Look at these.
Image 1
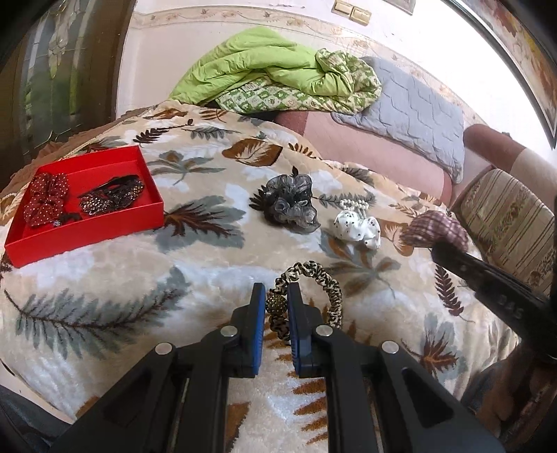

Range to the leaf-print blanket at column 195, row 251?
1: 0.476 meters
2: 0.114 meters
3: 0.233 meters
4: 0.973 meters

3

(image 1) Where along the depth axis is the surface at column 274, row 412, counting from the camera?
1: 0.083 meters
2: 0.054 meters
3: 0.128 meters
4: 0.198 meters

3

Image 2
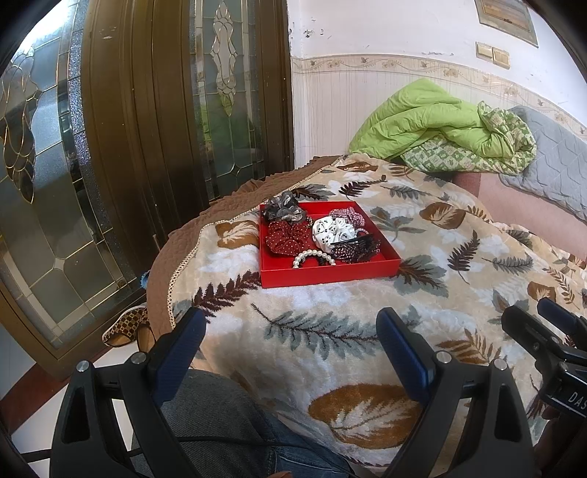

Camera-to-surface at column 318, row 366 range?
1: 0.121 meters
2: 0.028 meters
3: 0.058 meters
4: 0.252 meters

4

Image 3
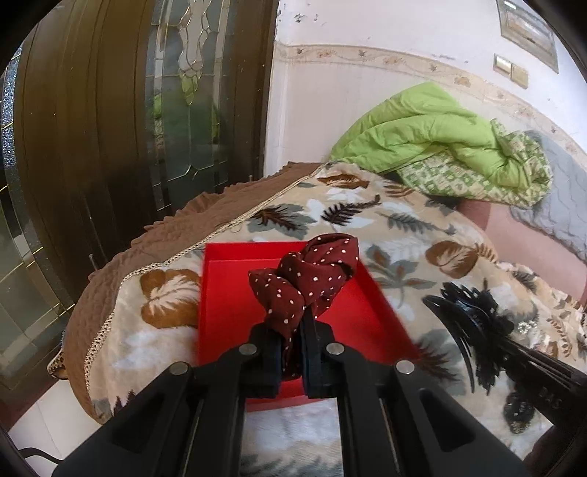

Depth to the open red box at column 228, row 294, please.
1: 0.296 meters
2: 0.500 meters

1

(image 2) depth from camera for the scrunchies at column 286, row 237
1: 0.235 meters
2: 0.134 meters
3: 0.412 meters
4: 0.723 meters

3

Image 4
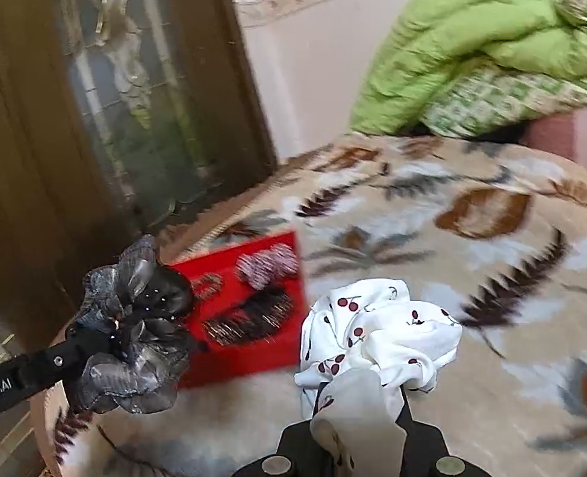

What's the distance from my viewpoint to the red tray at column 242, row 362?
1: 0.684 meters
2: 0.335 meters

2

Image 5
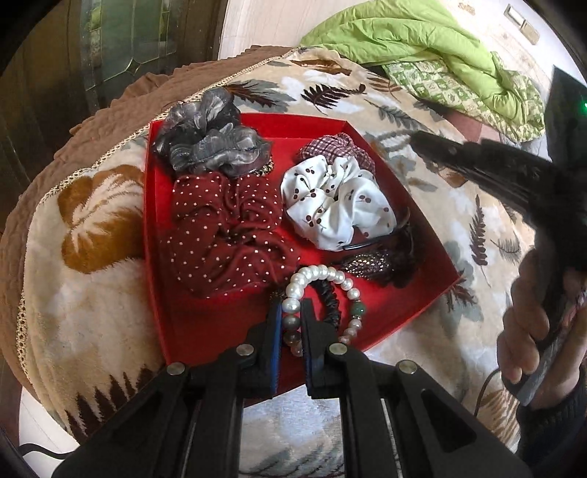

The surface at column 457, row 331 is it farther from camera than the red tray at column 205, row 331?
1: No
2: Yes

2

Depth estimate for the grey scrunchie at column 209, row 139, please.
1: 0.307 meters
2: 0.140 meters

2

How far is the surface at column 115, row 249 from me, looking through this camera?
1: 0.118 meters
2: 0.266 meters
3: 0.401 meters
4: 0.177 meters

1

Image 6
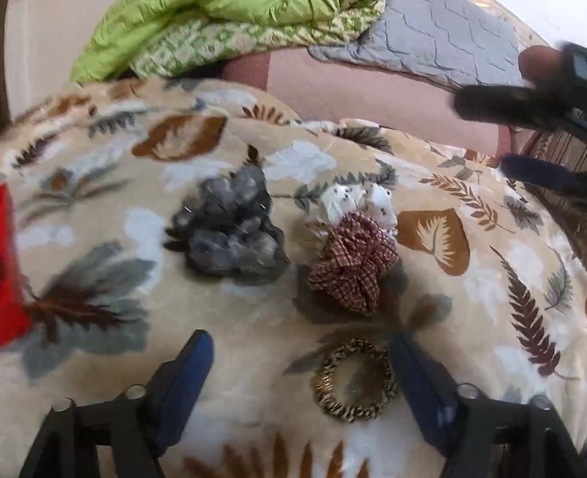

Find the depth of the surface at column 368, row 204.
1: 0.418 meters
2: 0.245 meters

2

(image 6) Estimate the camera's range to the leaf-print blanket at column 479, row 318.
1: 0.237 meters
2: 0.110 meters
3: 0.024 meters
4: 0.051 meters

1

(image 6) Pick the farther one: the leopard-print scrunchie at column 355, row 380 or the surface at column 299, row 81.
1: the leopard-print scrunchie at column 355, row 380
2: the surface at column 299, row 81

2

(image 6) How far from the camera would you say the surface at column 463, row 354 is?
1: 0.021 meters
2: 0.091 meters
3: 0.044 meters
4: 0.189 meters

4

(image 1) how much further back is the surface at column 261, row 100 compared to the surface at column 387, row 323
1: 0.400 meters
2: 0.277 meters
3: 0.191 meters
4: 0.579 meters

1

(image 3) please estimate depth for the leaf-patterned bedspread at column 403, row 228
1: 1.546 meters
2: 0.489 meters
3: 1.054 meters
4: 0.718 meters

2

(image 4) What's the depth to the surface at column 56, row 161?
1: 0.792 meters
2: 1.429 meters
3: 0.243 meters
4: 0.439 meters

1

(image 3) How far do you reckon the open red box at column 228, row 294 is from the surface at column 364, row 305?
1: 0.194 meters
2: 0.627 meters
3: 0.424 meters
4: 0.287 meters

1

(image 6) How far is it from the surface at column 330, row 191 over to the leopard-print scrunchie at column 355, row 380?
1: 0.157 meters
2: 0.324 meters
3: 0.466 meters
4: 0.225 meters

1

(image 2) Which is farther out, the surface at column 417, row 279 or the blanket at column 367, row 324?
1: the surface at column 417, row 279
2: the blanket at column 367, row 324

1

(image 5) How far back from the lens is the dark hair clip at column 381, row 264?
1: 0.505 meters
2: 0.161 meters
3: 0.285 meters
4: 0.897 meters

2

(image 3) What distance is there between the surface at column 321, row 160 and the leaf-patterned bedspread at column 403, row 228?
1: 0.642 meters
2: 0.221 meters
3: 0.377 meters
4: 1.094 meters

1

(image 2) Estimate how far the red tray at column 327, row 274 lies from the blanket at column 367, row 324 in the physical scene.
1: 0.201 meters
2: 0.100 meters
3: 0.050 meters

2

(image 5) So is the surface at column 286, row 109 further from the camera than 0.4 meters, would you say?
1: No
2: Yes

1

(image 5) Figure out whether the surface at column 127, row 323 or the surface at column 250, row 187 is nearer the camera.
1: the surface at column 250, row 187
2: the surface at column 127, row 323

2

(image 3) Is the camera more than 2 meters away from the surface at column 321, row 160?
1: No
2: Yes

1

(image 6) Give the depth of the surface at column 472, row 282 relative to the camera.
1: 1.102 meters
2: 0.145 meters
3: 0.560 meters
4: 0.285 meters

4

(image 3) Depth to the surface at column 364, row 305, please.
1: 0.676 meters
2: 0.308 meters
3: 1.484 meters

2

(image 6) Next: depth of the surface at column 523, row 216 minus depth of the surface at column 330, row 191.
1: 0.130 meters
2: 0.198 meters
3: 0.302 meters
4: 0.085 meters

2

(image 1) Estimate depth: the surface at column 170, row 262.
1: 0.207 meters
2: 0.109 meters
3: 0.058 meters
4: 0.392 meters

1

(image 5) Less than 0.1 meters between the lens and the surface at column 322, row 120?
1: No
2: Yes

1

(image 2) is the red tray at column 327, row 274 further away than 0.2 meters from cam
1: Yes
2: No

1

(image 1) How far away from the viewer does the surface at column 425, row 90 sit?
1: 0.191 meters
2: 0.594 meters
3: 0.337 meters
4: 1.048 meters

2

